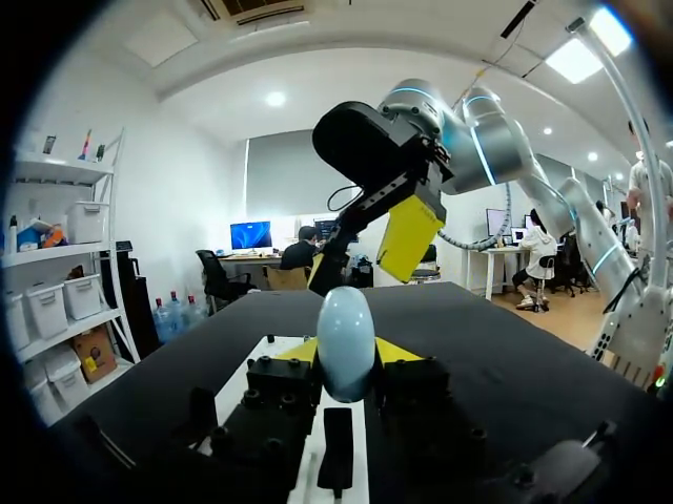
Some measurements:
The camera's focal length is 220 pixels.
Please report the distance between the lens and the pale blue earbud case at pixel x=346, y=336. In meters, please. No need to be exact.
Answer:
0.09
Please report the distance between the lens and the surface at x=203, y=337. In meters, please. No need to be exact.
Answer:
0.33
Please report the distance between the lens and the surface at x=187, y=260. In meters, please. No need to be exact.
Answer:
2.03
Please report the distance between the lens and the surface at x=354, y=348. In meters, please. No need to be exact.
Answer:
0.09
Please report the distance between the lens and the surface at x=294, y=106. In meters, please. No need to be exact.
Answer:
2.09
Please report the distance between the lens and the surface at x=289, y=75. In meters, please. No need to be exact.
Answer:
1.51
